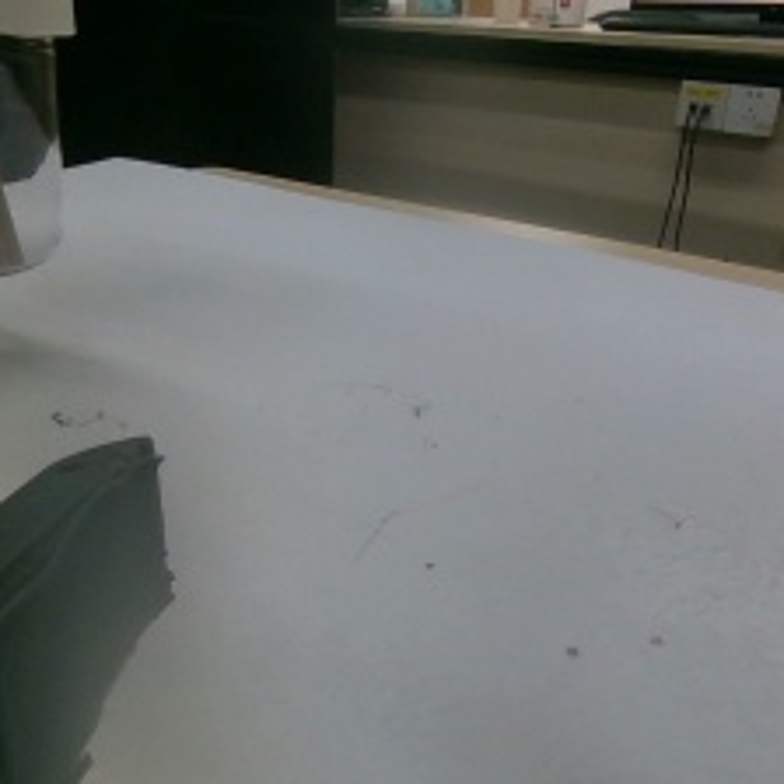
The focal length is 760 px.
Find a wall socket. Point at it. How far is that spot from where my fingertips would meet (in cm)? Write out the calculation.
Where the fingertips would meet: at (493, 463), depth ≈ 11.2 cm
Wall socket: at (740, 110), depth ≈ 133.4 cm
Forward = object depth - fingertip depth = 133.4 - 11.2 = 122.2 cm
Right of the fingertips ≈ 53.2 cm
Down from the fingertips ≈ -55.1 cm
Total distance = √(forward² + right² + down²) = √(122.2² + 53.2² + (-55.1)²) = 144.2 cm
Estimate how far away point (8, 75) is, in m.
0.251
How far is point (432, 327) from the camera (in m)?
0.357
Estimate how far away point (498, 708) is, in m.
0.170
